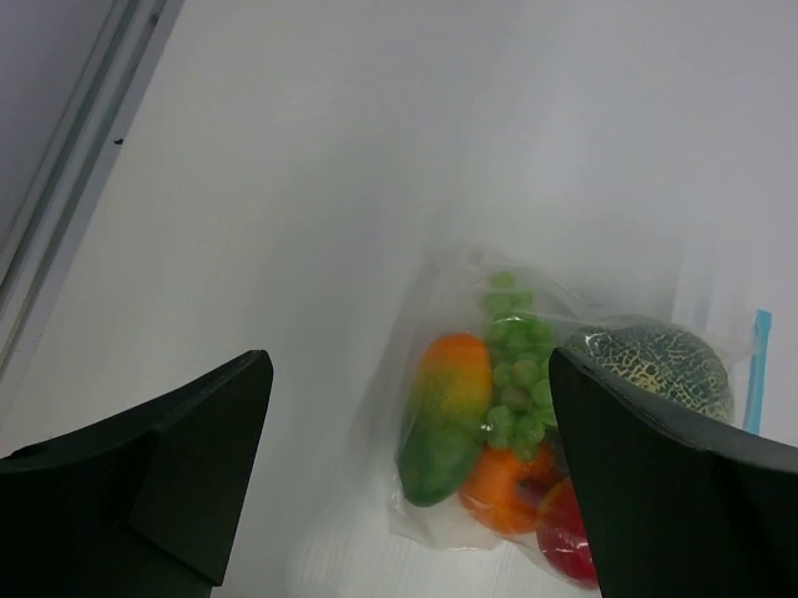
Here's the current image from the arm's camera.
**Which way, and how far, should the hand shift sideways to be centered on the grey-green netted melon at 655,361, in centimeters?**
My estimate is 15.3 cm to the right.

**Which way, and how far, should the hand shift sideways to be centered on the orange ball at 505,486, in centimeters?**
My estimate is 6.6 cm to the right.

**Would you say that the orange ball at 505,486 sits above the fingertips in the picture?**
No.

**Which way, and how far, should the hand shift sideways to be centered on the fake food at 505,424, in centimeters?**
My estimate is 6.4 cm to the right.

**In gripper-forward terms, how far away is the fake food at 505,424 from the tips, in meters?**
The fake food at 505,424 is 0.062 m ahead.

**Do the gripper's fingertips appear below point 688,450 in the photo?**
No.

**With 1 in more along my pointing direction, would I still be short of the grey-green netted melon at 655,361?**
Yes

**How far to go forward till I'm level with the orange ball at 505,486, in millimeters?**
About 33 mm, forward only.

